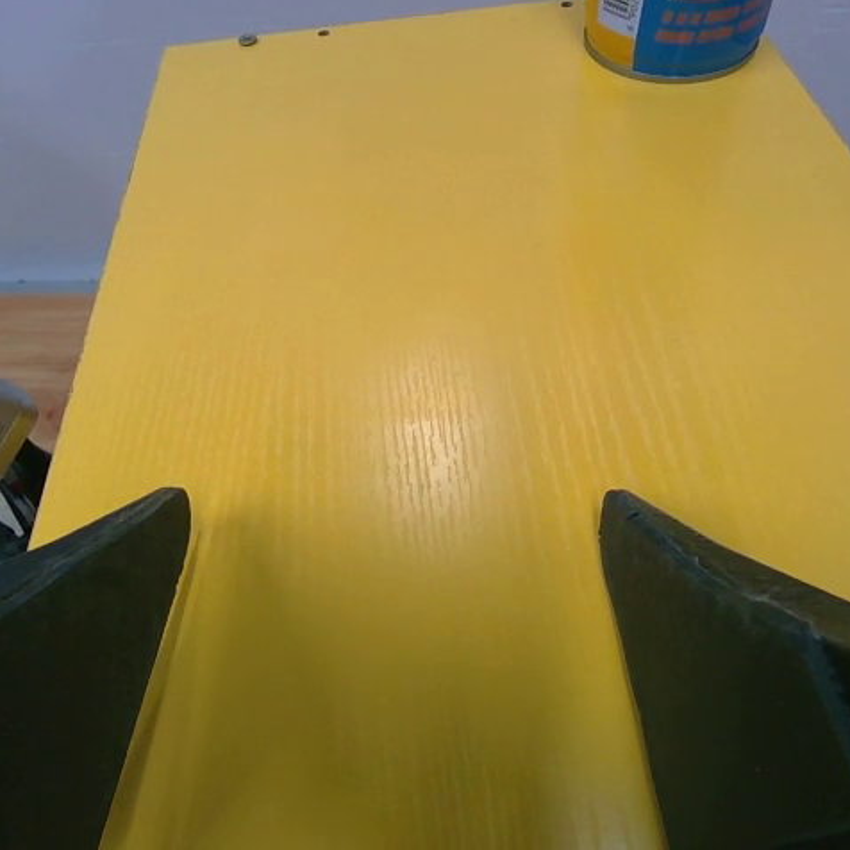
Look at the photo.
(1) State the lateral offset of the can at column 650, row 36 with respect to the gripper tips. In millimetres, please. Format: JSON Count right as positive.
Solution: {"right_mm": 85}
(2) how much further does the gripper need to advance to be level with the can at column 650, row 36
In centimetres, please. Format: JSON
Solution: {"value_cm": 17.1}
